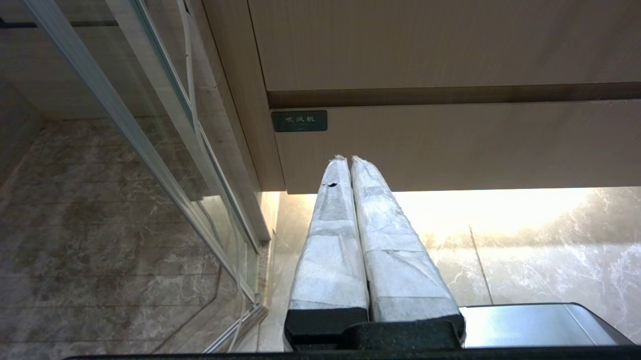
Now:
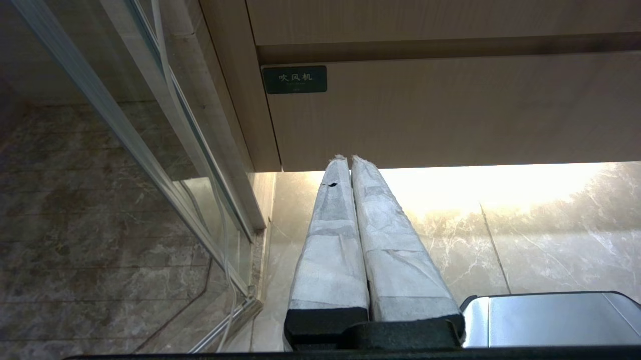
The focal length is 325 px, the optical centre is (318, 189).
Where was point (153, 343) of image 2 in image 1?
[169, 345]
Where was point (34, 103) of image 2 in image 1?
[51, 117]
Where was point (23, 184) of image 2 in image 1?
[44, 196]
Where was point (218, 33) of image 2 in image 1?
[235, 81]
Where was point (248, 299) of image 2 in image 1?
[255, 305]
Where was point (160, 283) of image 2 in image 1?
[174, 290]
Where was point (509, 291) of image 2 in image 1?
[490, 299]
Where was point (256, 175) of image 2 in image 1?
[263, 193]
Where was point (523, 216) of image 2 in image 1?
[506, 230]
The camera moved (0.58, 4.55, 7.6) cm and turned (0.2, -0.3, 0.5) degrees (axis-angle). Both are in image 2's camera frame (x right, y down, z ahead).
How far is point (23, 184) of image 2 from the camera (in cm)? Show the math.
In image 1: (44, 196)
Lens distortion: small
Without the rotation = (44, 196) rotated by (-0.2, 0.3, -0.5) degrees = (47, 199)
Shift in x = 47 − 23 = 24 px
Pixels from centre = 47 − 318 = -271 px
Depth = (focal length × move right − pixels from centre × move ahead) ÷ shift = (325 × 0.58 − (-271) × 7.6) ÷ 24 = (188.5 − (-2059.6)) ÷ 24 = 2248.1 ÷ 24 = 93.7 cm
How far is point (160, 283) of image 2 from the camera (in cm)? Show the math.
In image 1: (174, 290)
Lens distortion: small
Without the rotation = (174, 290) rotated by (-0.2, 0.3, -0.5) degrees = (177, 292)
Shift in x = 177 − 160 = 17 px
Pixels from centre = 177 − 318 = -141 px
Depth = (focal length × move right − pixels from centre × move ahead) ÷ shift = (325 × 0.58 − (-141) × 7.6) ÷ 17 = (188.5 − (-1071.6)) ÷ 17 = 1260.1 ÷ 17 = 74.1 cm
